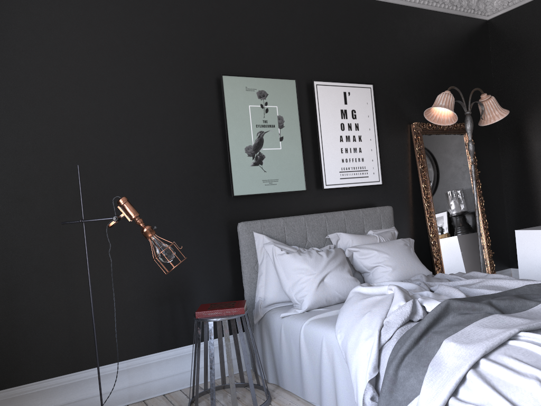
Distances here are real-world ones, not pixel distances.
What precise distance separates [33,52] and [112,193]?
1.15 m

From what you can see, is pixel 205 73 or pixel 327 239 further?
pixel 327 239

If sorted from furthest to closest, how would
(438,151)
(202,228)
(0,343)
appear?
(438,151) > (202,228) > (0,343)

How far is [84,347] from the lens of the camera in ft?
11.4

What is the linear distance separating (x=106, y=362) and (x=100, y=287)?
0.58m

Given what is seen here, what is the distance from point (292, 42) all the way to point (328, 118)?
807 millimetres

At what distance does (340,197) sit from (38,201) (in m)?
2.74

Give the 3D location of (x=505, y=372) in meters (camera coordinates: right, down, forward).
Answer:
(0.99, 0.68, 1.97)

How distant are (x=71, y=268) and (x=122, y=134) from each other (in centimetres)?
110

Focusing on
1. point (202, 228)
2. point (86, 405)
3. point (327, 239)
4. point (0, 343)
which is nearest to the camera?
point (0, 343)

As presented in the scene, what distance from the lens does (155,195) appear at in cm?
380

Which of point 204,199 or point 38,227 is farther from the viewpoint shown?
point 204,199

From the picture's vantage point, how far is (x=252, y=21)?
430 cm

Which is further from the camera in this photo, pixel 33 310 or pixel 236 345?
pixel 236 345

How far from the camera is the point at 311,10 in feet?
15.2

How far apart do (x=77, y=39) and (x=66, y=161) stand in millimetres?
933

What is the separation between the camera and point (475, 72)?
5.84 meters

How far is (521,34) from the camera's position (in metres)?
5.65

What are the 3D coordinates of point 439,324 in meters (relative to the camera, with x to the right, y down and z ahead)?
(0.88, 0.58, 2.45)

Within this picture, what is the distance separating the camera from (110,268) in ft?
11.8

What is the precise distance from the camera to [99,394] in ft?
11.5

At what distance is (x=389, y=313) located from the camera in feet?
9.06

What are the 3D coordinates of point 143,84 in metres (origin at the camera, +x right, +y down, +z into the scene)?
(-1.02, -1.03, 3.79)
